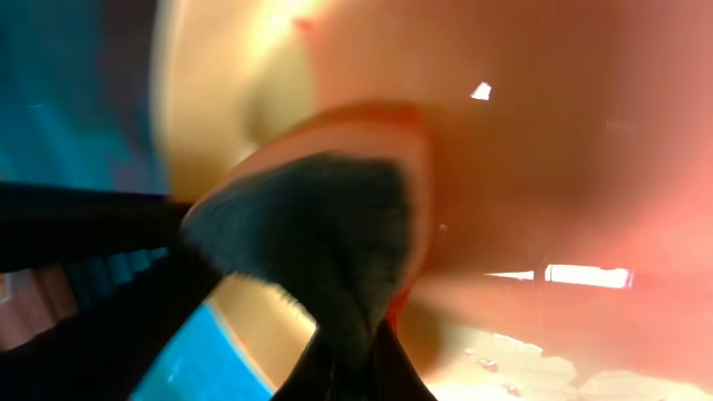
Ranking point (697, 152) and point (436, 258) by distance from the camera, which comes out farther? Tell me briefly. Looks like point (436, 258).
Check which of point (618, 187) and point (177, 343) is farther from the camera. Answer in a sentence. It would be point (177, 343).
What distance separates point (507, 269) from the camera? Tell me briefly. Roughly 9.4 cm from the viewpoint.
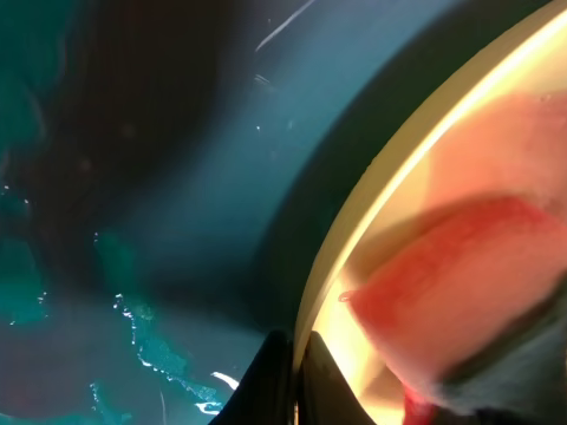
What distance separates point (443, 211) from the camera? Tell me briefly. Roughly 9.1 cm from the viewpoint.
